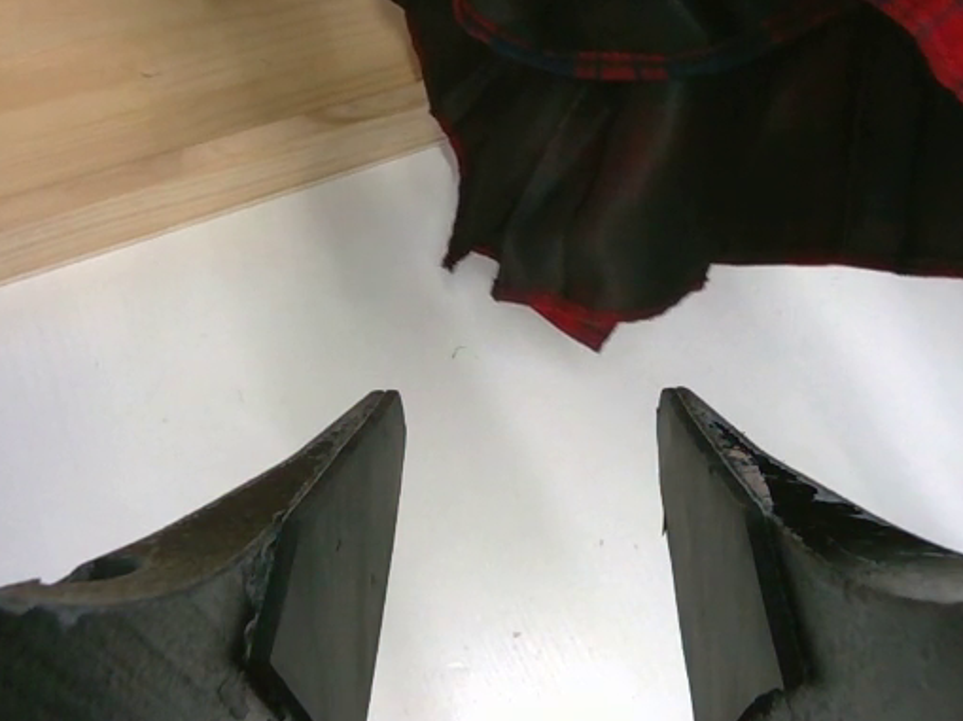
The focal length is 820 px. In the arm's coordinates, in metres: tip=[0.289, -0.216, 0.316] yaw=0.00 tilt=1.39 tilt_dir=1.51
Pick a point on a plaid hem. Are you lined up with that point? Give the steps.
Plaid hem: pixel (576, 224)
Going straight down, the gripper lands at: (361, 622)
Gap right in the picture ~ 0.063 m
Gap up in the picture ~ 0.146 m
Picture right, in the arm's axes = (cos(yaw), sin(yaw)) = (cos(0.00), sin(0.00)) = (1.000, 0.000)
Picture up, in the arm's axes = (-sin(yaw), cos(yaw)) = (0.000, 1.000)
Move = gap right * picture right + gap up * picture up = 0.063 * (1.000, 0.000) + 0.146 * (0.000, 1.000) = (0.063, 0.146) m
Goal = tip + move = (0.289, -0.216) + (0.063, 0.146) = (0.352, -0.070) m
Length of the move = sqrt(0.063**2 + 0.146**2) = 0.159 m
Lined up (within 0.02 m)? 0.159 >= 0.02, so no
